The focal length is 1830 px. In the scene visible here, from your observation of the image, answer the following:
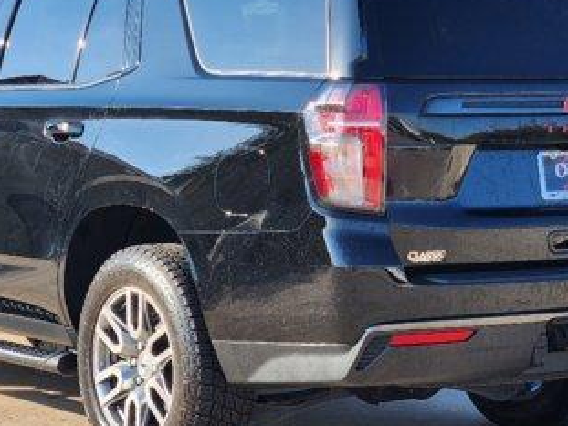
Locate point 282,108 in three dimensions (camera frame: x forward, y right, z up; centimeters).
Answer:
(592, -1, 34)

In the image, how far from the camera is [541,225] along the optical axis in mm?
5973

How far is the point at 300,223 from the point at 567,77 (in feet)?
3.63

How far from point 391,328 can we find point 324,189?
0.49m

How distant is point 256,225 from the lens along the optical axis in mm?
5929

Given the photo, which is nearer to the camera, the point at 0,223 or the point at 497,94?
the point at 497,94

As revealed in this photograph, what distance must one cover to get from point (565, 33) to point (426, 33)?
0.59 metres

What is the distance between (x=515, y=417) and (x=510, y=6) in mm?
1983

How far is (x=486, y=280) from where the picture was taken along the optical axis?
5853mm

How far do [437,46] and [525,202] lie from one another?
583 mm

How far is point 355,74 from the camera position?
582 cm

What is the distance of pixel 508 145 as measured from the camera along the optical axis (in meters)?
5.97

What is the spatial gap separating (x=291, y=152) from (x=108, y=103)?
1050 mm

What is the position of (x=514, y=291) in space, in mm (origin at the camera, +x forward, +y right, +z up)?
(5886, 738, -252)

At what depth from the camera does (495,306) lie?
586 cm

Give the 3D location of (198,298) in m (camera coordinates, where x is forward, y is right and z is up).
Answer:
(6.22, -0.29, -0.29)

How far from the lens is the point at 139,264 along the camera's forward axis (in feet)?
20.9

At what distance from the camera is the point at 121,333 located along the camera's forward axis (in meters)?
6.53

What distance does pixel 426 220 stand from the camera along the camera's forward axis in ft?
19.0

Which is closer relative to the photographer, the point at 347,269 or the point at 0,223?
the point at 347,269

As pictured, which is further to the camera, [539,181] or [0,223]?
[0,223]
